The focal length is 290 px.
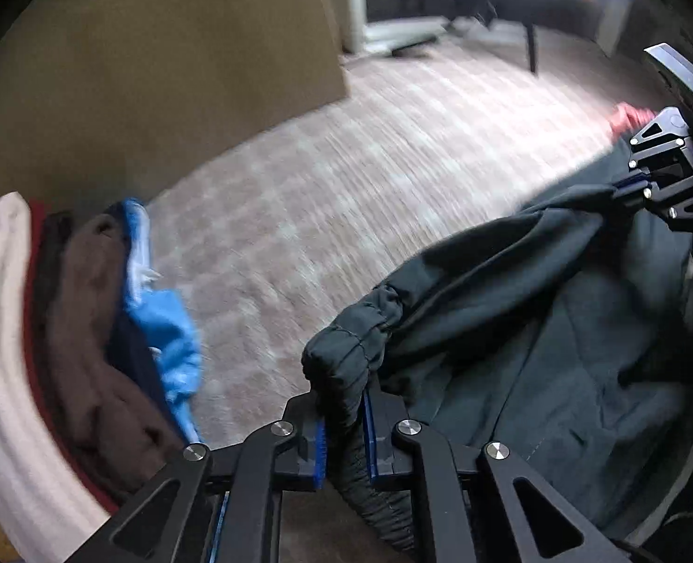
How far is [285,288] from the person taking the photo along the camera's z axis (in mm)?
176

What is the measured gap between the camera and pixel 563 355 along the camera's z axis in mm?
138

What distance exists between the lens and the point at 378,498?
0.337 feet

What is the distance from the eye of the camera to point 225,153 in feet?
0.733

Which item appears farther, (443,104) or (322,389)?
(443,104)

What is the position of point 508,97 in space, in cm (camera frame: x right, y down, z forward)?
(17.6, -20.5, 23.0)

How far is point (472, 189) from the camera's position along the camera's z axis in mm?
190

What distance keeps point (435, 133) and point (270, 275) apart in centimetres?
17.7

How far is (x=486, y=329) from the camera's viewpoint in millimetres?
136

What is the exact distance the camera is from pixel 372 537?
117mm

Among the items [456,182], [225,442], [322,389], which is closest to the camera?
[322,389]

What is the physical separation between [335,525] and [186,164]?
0.946ft

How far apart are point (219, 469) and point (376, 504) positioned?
84 mm

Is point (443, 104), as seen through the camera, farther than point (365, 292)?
Yes

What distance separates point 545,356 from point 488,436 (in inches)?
2.41

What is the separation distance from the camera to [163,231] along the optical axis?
8.02 inches

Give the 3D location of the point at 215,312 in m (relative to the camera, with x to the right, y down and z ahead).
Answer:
(-0.086, 0.020, 0.175)

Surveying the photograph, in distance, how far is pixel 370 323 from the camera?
10.1 centimetres

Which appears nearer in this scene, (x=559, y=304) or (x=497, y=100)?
(x=559, y=304)

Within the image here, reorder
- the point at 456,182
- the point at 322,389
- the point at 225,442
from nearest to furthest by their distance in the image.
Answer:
1. the point at 322,389
2. the point at 225,442
3. the point at 456,182

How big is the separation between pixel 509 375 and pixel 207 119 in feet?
0.908

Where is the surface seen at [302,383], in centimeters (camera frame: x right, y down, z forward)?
(-2.5, 5.8, 15.5)

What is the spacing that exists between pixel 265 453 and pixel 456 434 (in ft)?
0.361
